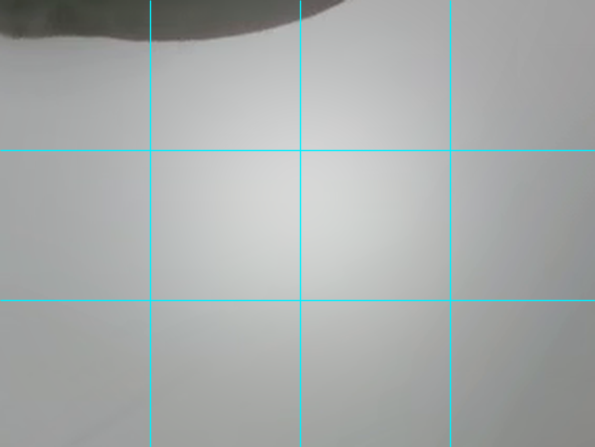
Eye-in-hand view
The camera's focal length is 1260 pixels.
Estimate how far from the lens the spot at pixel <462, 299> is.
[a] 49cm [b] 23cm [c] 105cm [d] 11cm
[a] 49cm
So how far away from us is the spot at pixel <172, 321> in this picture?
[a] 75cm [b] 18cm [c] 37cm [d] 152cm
[c] 37cm
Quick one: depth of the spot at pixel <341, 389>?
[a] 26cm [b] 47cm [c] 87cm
[b] 47cm
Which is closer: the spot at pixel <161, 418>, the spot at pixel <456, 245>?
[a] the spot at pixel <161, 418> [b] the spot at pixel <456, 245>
[a] the spot at pixel <161, 418>
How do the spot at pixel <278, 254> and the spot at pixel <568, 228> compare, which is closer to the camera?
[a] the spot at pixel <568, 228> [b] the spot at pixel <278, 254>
[b] the spot at pixel <278, 254>
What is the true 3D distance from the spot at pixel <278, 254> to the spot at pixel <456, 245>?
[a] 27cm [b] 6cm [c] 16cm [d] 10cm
[d] 10cm
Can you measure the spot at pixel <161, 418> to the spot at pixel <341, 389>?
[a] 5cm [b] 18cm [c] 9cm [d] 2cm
[c] 9cm
